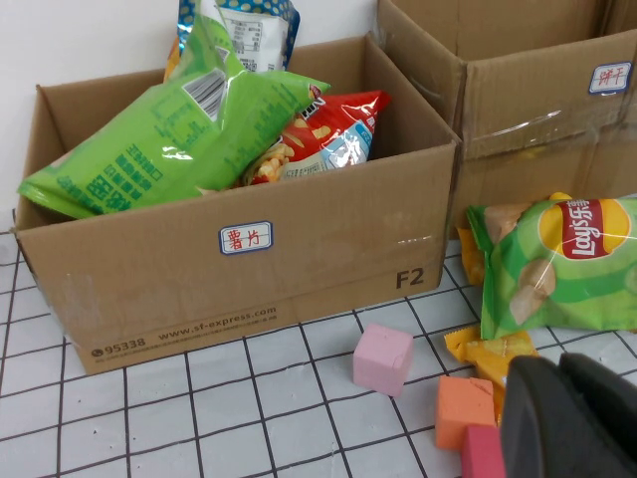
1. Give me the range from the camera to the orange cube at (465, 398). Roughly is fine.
406 millimeters, roughly.
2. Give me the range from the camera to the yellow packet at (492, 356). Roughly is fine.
444 millimeters, roughly.
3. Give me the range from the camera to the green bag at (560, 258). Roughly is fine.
440 millimeters, roughly.
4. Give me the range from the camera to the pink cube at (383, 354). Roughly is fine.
437 millimeters, roughly.
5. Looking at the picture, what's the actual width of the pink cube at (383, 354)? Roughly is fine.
roughly 41 millimeters
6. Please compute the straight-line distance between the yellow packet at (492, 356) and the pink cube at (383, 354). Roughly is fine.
Somewhere around 81 millimeters.
